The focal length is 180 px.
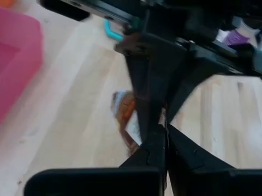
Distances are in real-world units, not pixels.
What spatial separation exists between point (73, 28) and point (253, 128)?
0.414 metres

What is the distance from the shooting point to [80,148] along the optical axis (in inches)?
9.87

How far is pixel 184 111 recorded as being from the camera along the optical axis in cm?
31.9

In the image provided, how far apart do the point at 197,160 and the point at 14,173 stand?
0.239m

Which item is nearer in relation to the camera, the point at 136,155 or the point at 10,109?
the point at 136,155

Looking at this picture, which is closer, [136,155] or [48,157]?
[136,155]

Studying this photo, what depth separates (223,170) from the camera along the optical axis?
0.125 ft

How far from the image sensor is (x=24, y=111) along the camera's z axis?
262mm

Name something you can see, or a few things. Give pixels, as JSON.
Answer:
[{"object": "packet", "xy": [126, 121]}]

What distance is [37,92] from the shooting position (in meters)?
0.280

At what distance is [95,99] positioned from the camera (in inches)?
11.56

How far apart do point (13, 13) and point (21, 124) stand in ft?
0.508

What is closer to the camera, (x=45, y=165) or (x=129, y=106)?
(x=129, y=106)

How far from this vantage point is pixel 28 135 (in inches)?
9.72

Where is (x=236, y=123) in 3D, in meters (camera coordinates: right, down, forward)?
(0.207, 0.050, 0.329)

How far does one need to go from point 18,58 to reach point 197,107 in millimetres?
291

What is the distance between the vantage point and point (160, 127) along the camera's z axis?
0.100 metres

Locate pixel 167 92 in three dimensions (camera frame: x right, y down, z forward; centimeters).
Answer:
(2.8, -0.4, 13.1)
